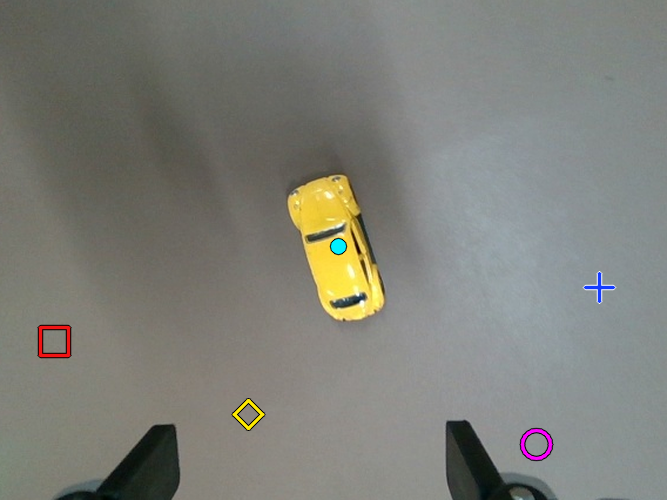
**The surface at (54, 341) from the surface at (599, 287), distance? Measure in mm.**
435 mm

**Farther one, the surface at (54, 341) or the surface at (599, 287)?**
the surface at (54, 341)

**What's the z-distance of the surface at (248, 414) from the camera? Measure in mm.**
369 mm

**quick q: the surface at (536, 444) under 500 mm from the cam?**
yep

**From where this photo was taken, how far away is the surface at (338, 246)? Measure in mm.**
297 mm

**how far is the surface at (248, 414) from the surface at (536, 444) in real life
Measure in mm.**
225 mm

